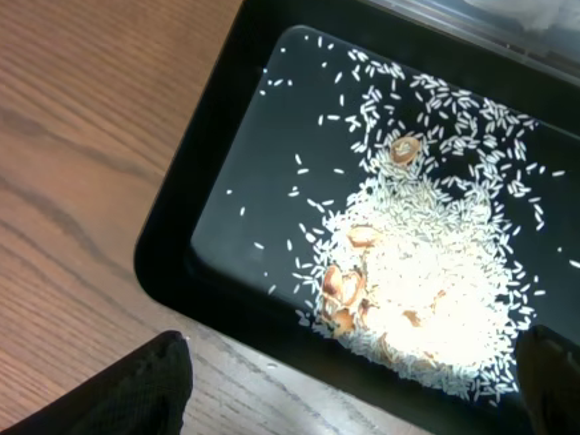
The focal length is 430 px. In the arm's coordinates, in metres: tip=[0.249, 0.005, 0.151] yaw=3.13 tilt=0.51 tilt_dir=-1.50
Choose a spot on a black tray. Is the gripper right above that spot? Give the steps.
Black tray: pixel (202, 269)
Spot straight below the gripper: (359, 272)
Error right in the picture ≈ -0.096 m
Error up in the picture ≈ -0.001 m
Picture right, in the arm's axes = (cos(yaw), sin(yaw)) = (cos(3.13), sin(3.13)) = (-1.000, 0.012)
Picture up, in the arm's axes = (-sin(yaw), cos(yaw)) = (-0.012, -1.000)
Move = error right × picture right + error up × picture up = -0.096 × (-1.000, 0.012) + (-0.001) × (-0.012, -1.000) = (0.096, 0.000) m
Goal = tip + move = (0.249, 0.005) + (0.096, 0.000) = (0.345, 0.005) m
Distance to move = √(0.096² + 0.000²) = 0.096 m
Lined up (within 0.02 m)? 0.096 ≥ 0.02, so no
